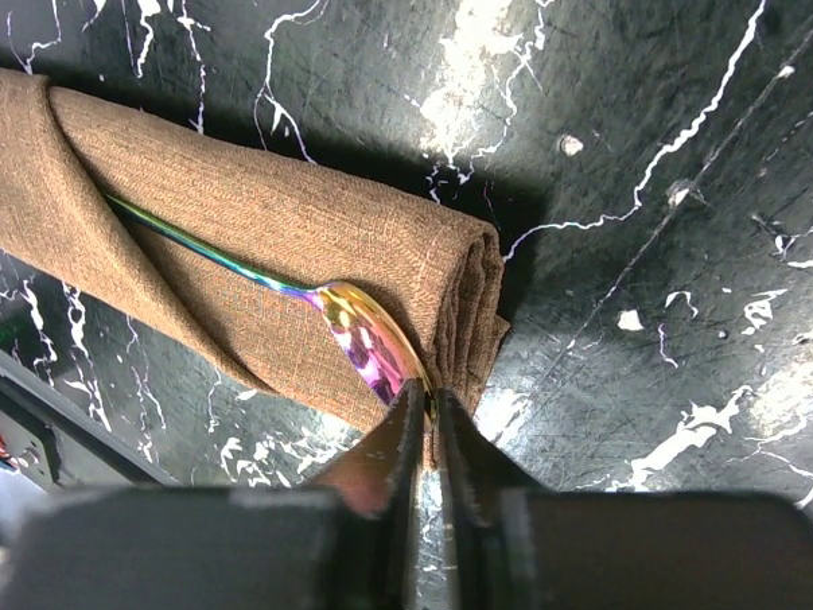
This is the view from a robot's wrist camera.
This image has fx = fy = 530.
> The spoon at pixel [378, 349] on the left side of the tool? Answer yes or no.
Yes
> What is the separation between the fingertips and the cloth at pixel [306, 222] (mm)?
It measures 59 millimetres.
> Tell me the along-axis distance from the gripper's tips to the spoon at pixel [378, 349]. (Unit: mm)
5 millimetres along the approach axis.
